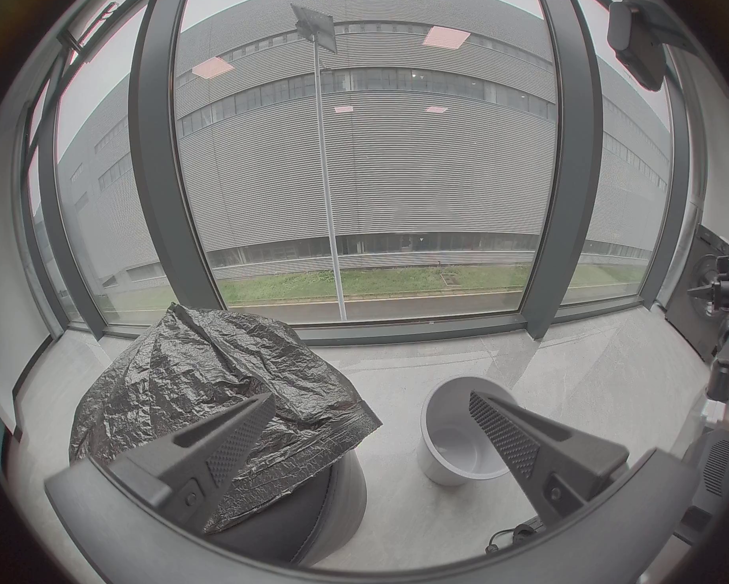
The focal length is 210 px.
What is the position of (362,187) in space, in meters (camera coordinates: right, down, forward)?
(-0.008, -0.333, 0.614)

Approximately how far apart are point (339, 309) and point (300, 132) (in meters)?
0.653

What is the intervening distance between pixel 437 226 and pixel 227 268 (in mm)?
823

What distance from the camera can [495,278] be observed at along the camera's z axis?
77.8 centimetres

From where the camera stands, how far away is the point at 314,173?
0.588 metres

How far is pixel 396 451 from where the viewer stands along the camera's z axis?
1.563 feet

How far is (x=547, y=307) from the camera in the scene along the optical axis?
67.9 centimetres

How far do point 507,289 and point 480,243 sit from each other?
288mm

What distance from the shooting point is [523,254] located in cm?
72.0

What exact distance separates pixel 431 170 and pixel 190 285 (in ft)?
3.086

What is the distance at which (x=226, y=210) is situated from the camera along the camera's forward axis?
0.630 m

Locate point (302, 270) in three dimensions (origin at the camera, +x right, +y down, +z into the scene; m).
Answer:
(-0.233, -0.081, 0.759)

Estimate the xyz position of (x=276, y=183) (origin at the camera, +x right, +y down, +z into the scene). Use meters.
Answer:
(-0.288, -0.352, 0.597)

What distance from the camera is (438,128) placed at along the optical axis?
20.17 inches

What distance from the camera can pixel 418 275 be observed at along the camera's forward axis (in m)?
0.776

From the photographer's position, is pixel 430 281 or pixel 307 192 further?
pixel 430 281

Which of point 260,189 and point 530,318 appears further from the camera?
point 530,318

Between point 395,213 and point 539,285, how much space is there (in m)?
0.695

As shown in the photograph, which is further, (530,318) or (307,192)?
(530,318)

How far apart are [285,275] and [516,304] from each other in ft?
3.405

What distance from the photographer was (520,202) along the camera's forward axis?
615mm
